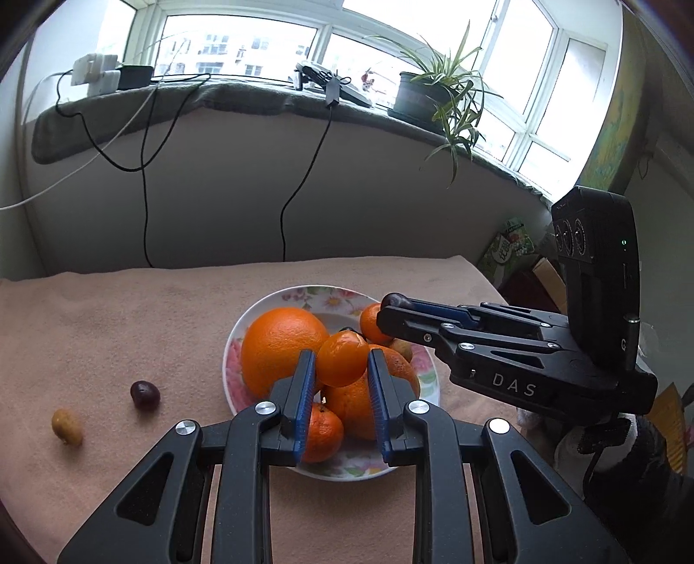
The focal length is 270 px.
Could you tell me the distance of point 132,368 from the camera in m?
0.17

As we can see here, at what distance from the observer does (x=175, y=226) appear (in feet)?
1.15

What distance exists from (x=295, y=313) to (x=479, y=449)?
0.14m

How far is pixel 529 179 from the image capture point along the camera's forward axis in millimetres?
1566

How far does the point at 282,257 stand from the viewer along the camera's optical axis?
0.49 m

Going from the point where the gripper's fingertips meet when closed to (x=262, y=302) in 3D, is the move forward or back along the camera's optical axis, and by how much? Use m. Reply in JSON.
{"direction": "forward", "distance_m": 0.096}

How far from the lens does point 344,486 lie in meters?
0.15

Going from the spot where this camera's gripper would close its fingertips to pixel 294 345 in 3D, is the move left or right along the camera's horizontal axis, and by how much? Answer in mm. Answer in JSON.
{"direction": "left", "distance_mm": 28}

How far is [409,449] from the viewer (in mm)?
65

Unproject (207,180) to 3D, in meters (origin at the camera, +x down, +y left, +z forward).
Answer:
(-0.157, 0.196, 0.331)

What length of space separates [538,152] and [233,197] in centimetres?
217.4

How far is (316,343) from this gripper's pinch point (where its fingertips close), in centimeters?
3.6

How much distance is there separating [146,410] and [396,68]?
1.45 m

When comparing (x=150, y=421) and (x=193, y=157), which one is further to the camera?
(x=193, y=157)

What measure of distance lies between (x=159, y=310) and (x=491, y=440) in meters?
0.27

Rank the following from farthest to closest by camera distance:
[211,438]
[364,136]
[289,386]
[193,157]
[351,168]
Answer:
[351,168]
[364,136]
[193,157]
[289,386]
[211,438]

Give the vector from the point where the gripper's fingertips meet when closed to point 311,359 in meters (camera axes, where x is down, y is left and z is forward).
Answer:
(-0.004, 0.013, -0.017)

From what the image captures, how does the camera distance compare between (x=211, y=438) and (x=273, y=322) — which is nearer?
(x=211, y=438)

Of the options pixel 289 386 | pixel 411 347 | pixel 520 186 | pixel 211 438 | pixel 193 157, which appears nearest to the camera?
pixel 211 438

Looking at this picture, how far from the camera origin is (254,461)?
56mm

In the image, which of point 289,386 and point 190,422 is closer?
point 190,422

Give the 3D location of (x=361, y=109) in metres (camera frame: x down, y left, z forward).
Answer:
(-0.287, -0.032, 0.359)

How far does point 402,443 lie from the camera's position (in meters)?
0.07

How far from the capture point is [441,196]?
21.66 inches

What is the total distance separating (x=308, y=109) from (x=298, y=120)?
0.075 feet

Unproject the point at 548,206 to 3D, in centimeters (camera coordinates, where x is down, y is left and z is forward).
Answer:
(-32.4, -81.7, 78.7)

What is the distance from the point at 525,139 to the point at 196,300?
2.27m
